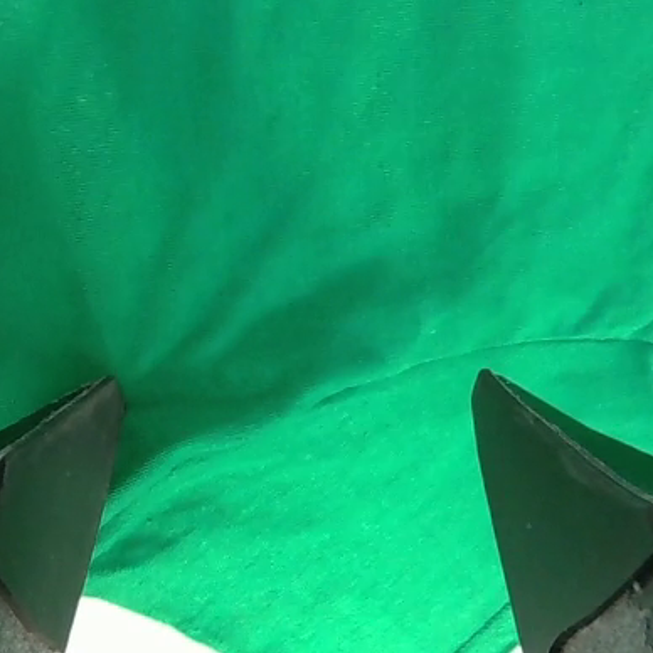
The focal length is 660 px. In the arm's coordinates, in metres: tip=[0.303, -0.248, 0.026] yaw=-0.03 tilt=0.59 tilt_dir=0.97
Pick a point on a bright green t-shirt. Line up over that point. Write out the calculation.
Bright green t-shirt: pixel (280, 167)
Spot straight below the gripper: (283, 383)
Error right in the picture ≈ 0.001 m
Error up in the picture ≈ 0.049 m
Picture right, in the arm's axes = (cos(yaw), sin(yaw)) = (cos(-0.03), sin(-0.03)) = (1.000, -0.030)
Picture up, in the arm's axes = (-sin(yaw), cos(yaw)) = (0.030, 1.000)
Move = error right * picture right + error up * picture up = 0.001 * (1.000, -0.030) + 0.049 * (0.030, 1.000) = (0.002, 0.049) m
Target = tip + move = (0.303, -0.248) + (0.002, 0.049) = (0.305, -0.199) m
Distance to move = sqrt(0.002^2 + 0.049^2) = 0.049 m
Lined up before moving (within 0.02 m)? 0.049 >= 0.02, so no
